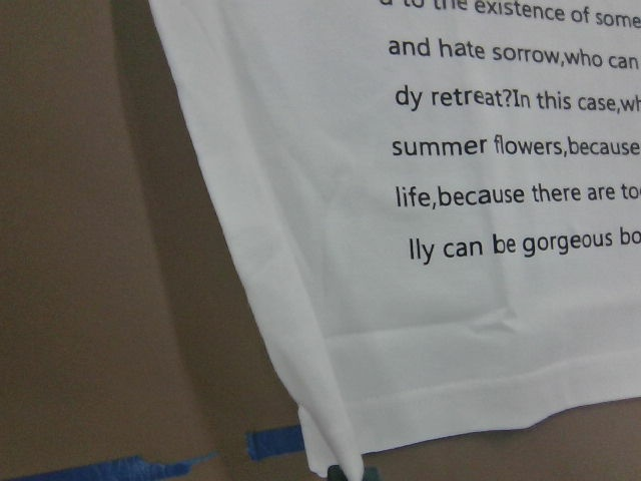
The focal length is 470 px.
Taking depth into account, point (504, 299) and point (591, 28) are 14.6 cm apart.
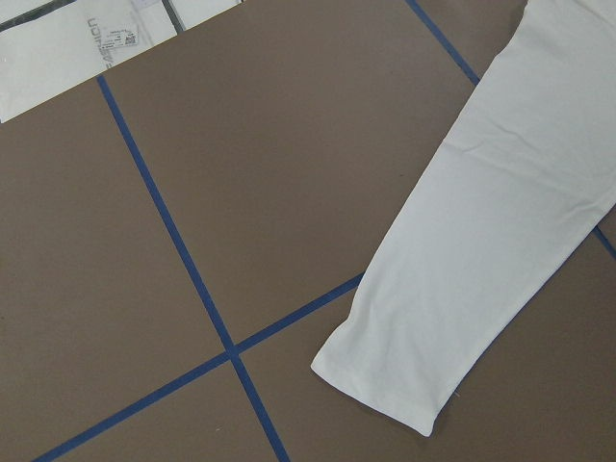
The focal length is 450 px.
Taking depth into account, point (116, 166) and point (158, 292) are 16.6 cm apart.
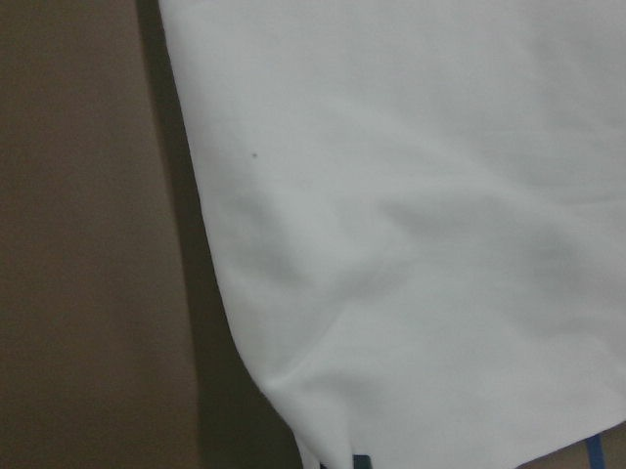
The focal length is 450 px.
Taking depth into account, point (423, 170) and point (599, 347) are 14.0 cm apart.
